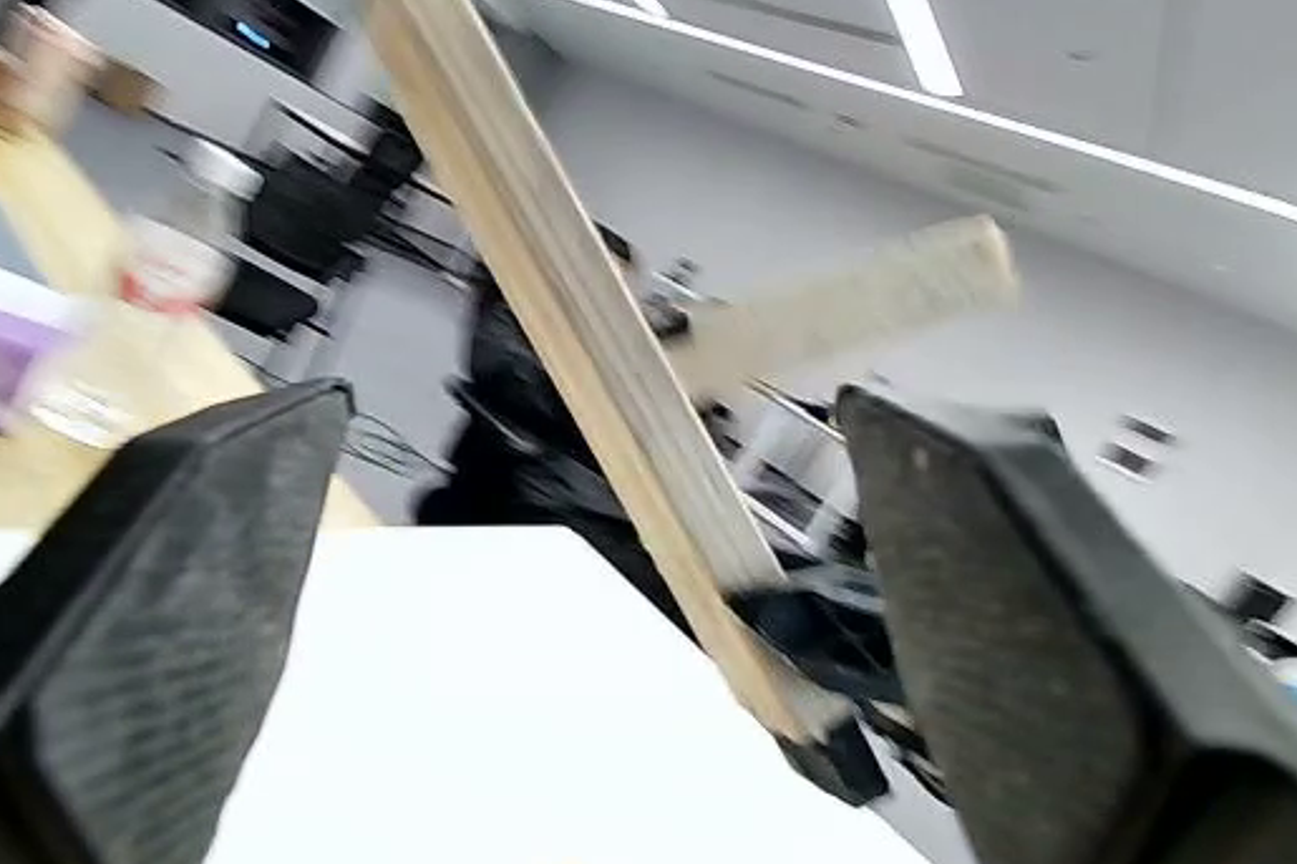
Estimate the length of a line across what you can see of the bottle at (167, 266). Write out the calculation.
Actual size ~ 22.6 cm
Opposite edges: (81, 440), (225, 151)
Apparent size = sqrt((225 - 81)**2 + (440 - 151)**2) = 323 px
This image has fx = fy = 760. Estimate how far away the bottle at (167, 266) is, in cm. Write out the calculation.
Distance = focal length * actual size / apparent size = 760 * 22.6 / 323 = 53.2 cm
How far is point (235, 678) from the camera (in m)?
0.065
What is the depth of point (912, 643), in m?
0.074
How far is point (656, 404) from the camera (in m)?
0.182
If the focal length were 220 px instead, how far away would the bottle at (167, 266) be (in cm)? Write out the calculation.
Distance = focal length * actual size / apparent size = 220 * 22.6 / 323 = 15.4 cm
